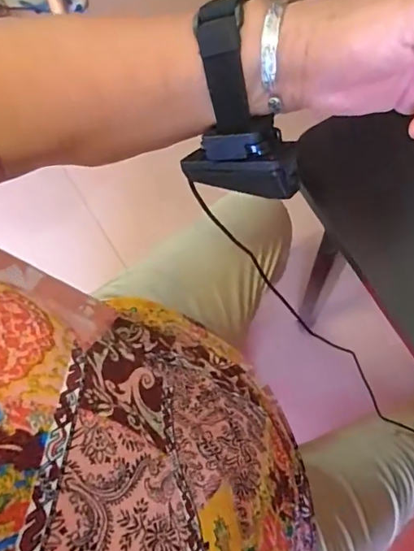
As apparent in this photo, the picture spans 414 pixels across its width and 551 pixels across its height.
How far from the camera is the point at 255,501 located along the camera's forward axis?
32.2 centimetres

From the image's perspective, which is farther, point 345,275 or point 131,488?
point 345,275

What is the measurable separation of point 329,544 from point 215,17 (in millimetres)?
493

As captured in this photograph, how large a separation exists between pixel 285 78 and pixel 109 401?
7.53 inches

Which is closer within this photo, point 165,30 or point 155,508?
point 155,508

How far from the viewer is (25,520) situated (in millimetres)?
189

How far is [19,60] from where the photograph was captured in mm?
277

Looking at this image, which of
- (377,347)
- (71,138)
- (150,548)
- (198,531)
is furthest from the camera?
(377,347)

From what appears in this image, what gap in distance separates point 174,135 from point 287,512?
0.910 ft

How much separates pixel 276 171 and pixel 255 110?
0.120 feet

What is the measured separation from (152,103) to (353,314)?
813mm

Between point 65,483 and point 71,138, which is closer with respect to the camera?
point 65,483

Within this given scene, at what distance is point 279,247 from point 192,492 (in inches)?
17.47

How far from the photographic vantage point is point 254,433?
35.1cm

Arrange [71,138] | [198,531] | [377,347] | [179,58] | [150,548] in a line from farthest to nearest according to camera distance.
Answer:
[377,347], [71,138], [179,58], [198,531], [150,548]

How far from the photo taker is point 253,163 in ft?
0.894

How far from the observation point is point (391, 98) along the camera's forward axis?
0.268 m

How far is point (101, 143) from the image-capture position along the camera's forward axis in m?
0.307

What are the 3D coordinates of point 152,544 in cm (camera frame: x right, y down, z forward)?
(-2.3, 11.7, 20.6)

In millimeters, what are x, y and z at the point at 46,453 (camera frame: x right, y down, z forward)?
(-67, 76, 210)

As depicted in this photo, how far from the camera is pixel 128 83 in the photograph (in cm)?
27.1

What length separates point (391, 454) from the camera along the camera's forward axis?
0.601 meters

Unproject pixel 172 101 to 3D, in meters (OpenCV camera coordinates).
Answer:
(-0.018, -0.097, 0.275)
